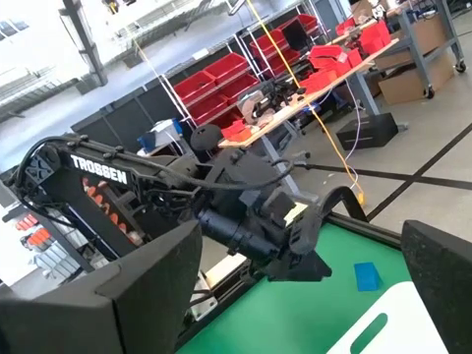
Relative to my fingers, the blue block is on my right.
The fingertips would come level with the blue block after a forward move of 0.29 metres.
